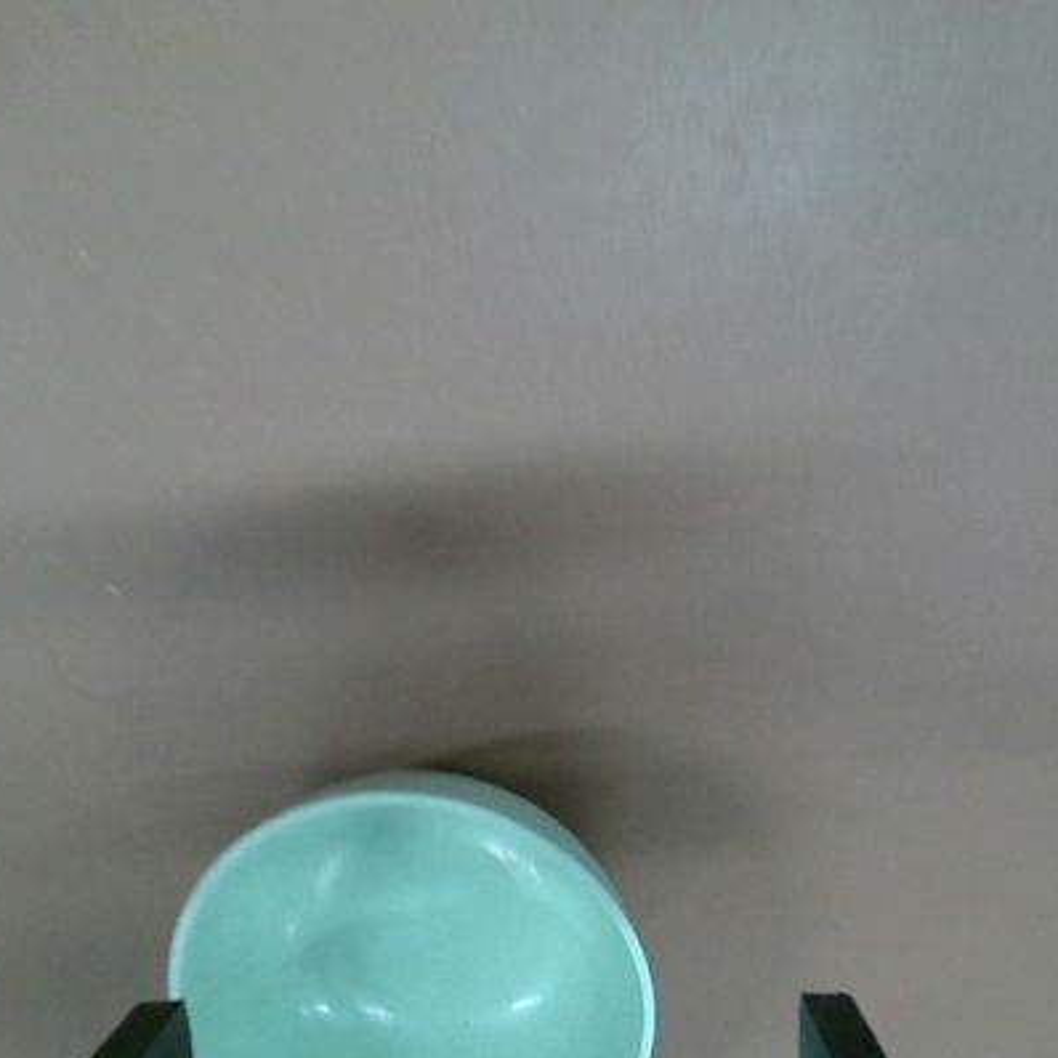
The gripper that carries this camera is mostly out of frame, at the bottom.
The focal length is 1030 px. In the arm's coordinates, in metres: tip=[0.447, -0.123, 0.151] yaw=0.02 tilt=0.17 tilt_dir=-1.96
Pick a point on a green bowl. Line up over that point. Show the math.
Green bowl: pixel (413, 1022)
Spot straight below the gripper: (555, 712)
Error right in the picture ≈ -0.048 m
Error up in the picture ≈ -0.104 m
Picture right, in the arm's axes = (cos(yaw), sin(yaw)) = (cos(0.02), sin(0.02)) = (1.000, 0.020)
Picture up, in the arm's axes = (-sin(yaw), cos(yaw)) = (-0.020, 1.000)
Move = error right · picture right + error up · picture up = -0.048 · (1.000, 0.020) + (-0.104) · (-0.020, 1.000) = (-0.046, -0.105) m
Target = tip + move = (0.447, -0.123) + (-0.046, -0.105) = (0.401, -0.228) m
Length of the move = √((-0.046)² + (-0.105)²) = 0.115 m
Lined up already (within 0.02 m)? 0.115 ≥ 0.02, so no
